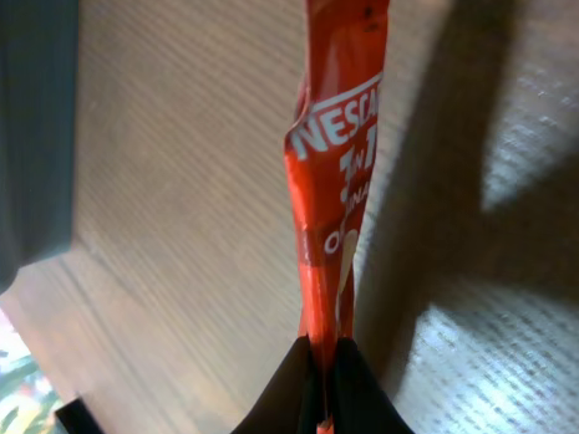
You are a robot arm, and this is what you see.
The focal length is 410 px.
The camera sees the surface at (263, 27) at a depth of 11 cm.
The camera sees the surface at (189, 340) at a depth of 20 cm.
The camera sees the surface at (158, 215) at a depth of 18 cm.
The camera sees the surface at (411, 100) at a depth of 9 cm.
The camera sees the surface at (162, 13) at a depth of 14 cm.
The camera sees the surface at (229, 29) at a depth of 12 cm.
